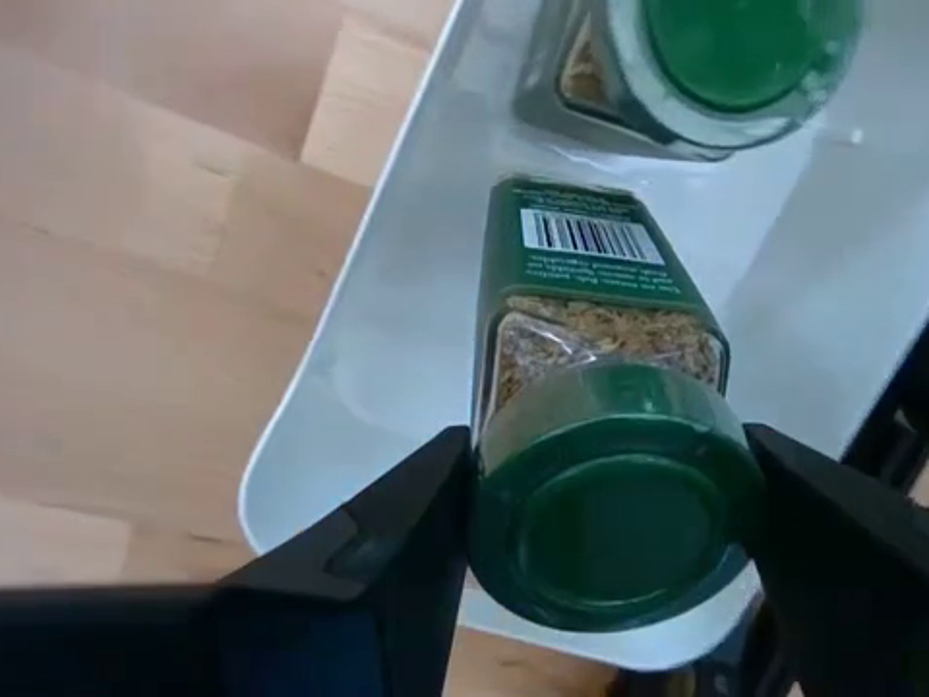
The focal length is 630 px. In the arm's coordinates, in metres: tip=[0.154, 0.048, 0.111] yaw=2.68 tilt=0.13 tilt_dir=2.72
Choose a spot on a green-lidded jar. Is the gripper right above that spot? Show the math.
Green-lidded jar: at (599, 368)
Going straight down, the gripper lands at: (616, 450)
Error right in the picture ~ -0.005 m
Error up in the picture ~ 0.019 m
Picture right, in the arm's axes = (cos(yaw), sin(yaw)) = (cos(2.68), sin(2.68)) = (-0.895, 0.445)
Picture up, in the arm's axes = (-sin(yaw), cos(yaw)) = (-0.445, -0.895)
Move = error right * picture right + error up * picture up = -0.005 * (-0.895, 0.445) + 0.019 * (-0.445, -0.895) = (-0.004, -0.019) m
Target = tip + move = (0.154, 0.048) + (-0.004, -0.019) = (0.150, 0.029) m
Distance to move = sqrt((-0.004)**2 + (-0.019)**2) = 0.019 m
Lined up (within 0.02 m)? 0.019 < 0.02, so yes
